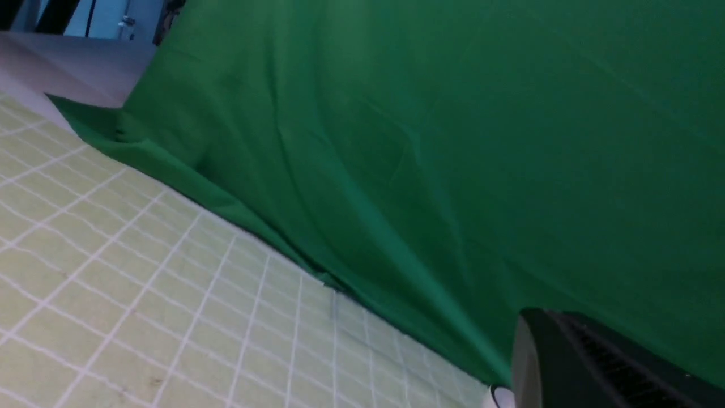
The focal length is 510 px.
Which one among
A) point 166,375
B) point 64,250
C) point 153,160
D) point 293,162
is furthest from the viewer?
point 293,162

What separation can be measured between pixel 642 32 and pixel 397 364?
0.490 meters

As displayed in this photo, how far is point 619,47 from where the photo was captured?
0.618 m

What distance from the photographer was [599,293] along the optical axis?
2.348ft

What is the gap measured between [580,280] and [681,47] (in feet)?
1.044

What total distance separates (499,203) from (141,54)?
0.824 meters

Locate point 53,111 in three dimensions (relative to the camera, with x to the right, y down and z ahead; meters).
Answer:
(-0.358, -0.114, 0.592)

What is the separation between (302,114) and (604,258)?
17.67 inches

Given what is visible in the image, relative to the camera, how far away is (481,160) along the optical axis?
65.4 cm

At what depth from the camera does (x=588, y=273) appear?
27.81 inches

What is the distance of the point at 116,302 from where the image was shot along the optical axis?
0.385 metres

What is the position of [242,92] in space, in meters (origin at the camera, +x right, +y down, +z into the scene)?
(-0.147, -0.143, 0.618)

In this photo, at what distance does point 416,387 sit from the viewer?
0.580 meters

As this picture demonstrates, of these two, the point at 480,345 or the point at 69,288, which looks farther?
the point at 480,345

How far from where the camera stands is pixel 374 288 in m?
0.683

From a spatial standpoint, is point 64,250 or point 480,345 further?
point 480,345

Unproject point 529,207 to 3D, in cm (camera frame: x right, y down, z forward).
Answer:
(21.8, -0.4, 67.5)

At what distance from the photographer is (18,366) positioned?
0.945ft

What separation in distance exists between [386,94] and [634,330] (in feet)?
1.605

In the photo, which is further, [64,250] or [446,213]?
[446,213]

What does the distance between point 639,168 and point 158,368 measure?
607mm

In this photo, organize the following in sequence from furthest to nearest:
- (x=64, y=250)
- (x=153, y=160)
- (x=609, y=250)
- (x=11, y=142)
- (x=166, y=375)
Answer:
(x=609, y=250)
(x=153, y=160)
(x=11, y=142)
(x=64, y=250)
(x=166, y=375)

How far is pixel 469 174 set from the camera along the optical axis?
2.160 feet
